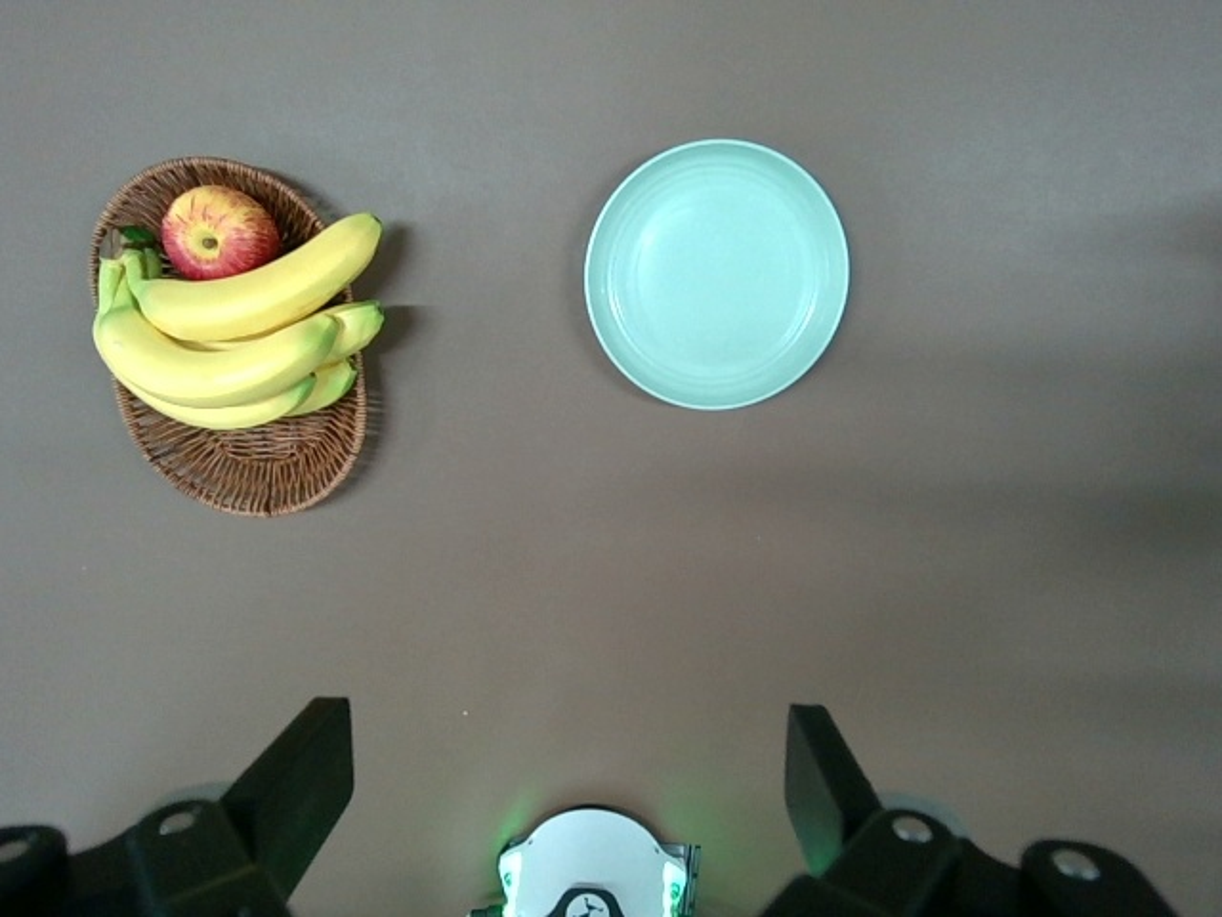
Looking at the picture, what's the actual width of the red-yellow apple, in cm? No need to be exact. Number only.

7

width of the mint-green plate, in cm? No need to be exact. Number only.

20

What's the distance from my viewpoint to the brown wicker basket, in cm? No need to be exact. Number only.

63

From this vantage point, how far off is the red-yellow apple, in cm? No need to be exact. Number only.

52

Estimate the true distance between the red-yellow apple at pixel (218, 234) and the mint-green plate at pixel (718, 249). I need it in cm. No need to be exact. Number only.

36

